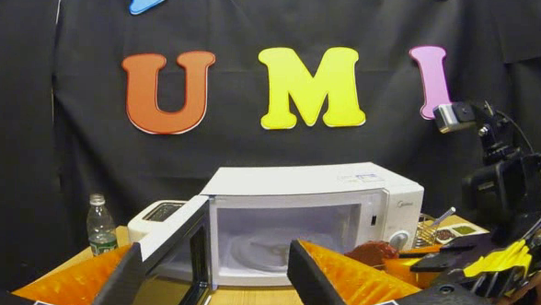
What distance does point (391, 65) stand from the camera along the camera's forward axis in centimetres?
90.0

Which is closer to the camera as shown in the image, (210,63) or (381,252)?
(381,252)

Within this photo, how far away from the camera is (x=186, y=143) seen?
34.04 inches

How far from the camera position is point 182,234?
34.9 cm

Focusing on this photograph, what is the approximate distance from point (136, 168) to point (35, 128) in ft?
1.223

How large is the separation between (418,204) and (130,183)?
0.798 metres

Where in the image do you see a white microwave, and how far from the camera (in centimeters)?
[314, 181], 56.6 centimeters

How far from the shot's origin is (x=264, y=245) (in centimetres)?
62.4

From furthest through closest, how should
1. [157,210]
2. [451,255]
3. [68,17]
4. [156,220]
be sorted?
[68,17]
[157,210]
[156,220]
[451,255]

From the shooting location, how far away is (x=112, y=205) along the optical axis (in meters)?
0.868

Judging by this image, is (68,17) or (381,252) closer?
(381,252)

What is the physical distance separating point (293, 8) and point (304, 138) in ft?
1.603

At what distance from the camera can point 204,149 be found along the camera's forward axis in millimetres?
872

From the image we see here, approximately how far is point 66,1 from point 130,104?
556 mm

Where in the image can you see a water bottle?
(100,226)

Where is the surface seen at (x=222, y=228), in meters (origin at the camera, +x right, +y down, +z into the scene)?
(-0.080, 0.151, 0.494)

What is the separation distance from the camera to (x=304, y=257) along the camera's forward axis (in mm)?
138

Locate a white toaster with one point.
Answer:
[157, 216]

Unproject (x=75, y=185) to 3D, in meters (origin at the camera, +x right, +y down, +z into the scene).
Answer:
(-0.656, 0.152, 0.847)

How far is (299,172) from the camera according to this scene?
647 millimetres
